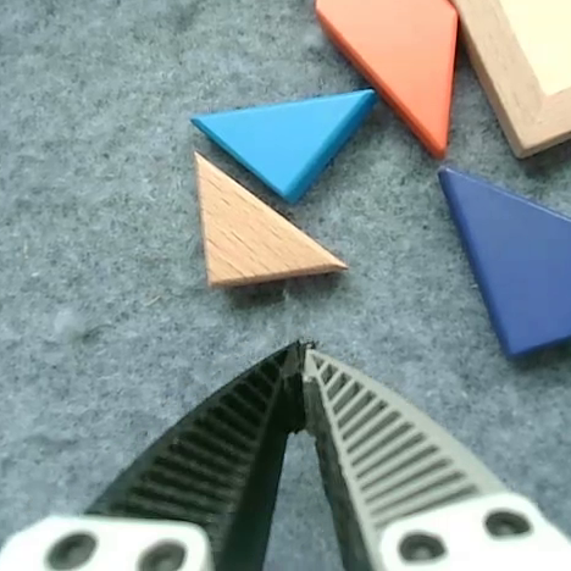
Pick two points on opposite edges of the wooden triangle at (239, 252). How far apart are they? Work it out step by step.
Actual span ≈ 2.3 cm
Endpoints: (215, 285), (272, 208)
Apparent span = √((272 − 215)² + (285 − 208)²) = 96 px
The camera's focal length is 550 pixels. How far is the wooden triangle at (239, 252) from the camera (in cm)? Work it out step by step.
Distance = focal length × actual span ÷ apparent span = 550 × 2.3 ÷ 96 = 13.2 cm
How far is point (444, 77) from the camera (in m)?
0.130
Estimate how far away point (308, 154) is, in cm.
13.4
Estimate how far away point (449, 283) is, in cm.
13.5
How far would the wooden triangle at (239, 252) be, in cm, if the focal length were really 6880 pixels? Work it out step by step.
Distance = focal length × actual span ÷ apparent span = 6880 × 2.3 ÷ 96 = 164.8 cm
